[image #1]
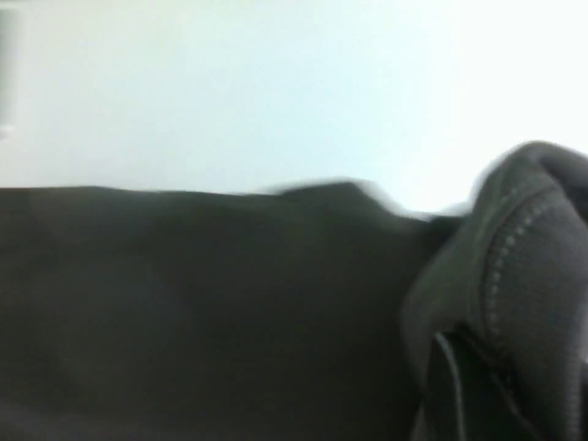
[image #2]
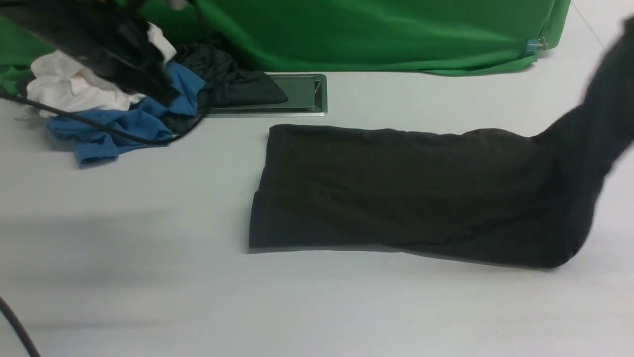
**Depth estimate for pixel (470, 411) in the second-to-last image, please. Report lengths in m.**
0.086 m or so.

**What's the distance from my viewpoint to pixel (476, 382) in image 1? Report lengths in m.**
About 0.092 m.

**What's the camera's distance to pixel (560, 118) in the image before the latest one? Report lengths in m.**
I'd say 0.332 m.

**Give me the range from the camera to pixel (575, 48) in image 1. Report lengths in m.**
It's about 0.341 m away.

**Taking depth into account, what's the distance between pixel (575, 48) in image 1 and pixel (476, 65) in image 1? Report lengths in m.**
I'd say 0.057 m.

